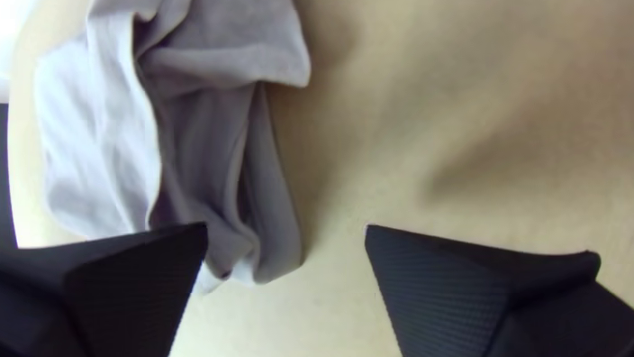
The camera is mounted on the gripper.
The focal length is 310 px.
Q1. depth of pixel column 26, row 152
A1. 13.8 inches

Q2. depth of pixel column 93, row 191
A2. 7.3 inches

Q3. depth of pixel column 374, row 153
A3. 5.4 inches

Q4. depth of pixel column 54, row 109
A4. 7.6 inches

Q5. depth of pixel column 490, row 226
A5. 4.7 inches

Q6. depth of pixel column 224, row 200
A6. 5.4 inches

